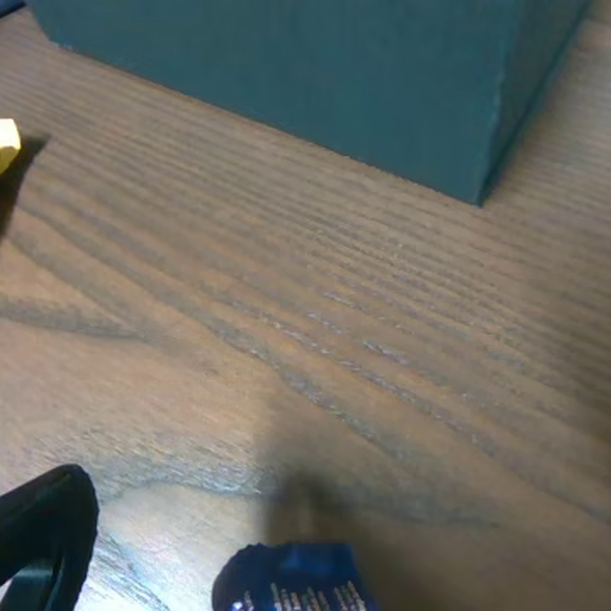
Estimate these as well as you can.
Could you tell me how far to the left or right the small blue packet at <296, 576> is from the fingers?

Left by 13 millimetres.

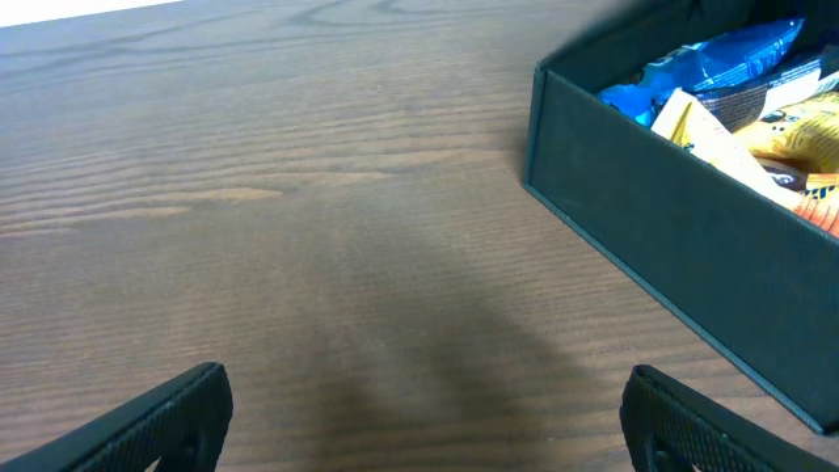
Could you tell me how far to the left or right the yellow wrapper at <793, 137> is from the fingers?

Right by 203 millimetres.

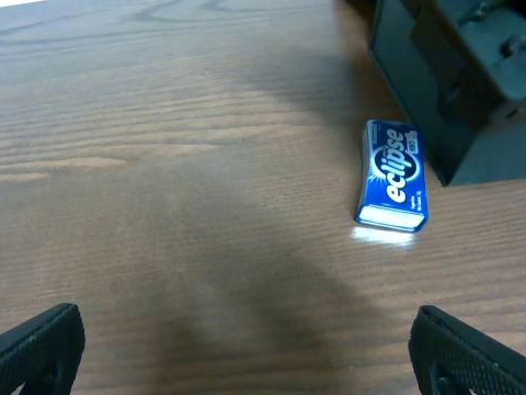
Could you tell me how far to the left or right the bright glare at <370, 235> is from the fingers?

Right by 82 millimetres.

